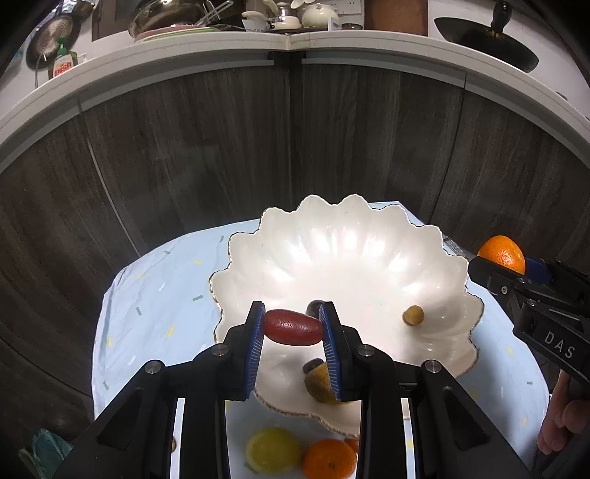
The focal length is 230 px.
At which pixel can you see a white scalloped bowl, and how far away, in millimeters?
(332, 251), 304 millimeters

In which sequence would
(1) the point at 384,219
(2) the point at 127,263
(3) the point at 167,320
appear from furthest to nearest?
(2) the point at 127,263, (1) the point at 384,219, (3) the point at 167,320

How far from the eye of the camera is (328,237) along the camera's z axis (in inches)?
12.04

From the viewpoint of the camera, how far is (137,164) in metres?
0.286

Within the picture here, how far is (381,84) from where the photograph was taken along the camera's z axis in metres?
0.312

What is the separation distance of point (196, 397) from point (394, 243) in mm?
294

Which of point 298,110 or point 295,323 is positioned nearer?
point 295,323

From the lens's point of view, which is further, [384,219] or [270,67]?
[270,67]

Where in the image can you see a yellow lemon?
(273, 450)

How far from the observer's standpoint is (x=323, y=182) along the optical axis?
1.809ft

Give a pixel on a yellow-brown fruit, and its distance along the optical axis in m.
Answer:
[321, 383], 0.156 m

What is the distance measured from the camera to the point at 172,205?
37.8 cm

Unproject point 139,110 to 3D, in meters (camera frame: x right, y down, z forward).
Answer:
(-0.236, -0.216, 0.240)

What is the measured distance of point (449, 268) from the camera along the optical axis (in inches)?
8.94

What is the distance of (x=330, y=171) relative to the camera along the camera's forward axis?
1.699 feet

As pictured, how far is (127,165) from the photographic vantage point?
271mm

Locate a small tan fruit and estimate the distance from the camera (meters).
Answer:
(413, 315), 0.219 meters

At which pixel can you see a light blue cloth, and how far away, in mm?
(155,295), 265 mm

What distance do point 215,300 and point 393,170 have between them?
40.6cm

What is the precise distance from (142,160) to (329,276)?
343 mm

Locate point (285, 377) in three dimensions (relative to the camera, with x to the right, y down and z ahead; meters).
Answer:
(-0.006, 0.115, 0.181)

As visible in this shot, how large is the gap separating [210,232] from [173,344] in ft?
0.648

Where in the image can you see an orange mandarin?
[328, 461]
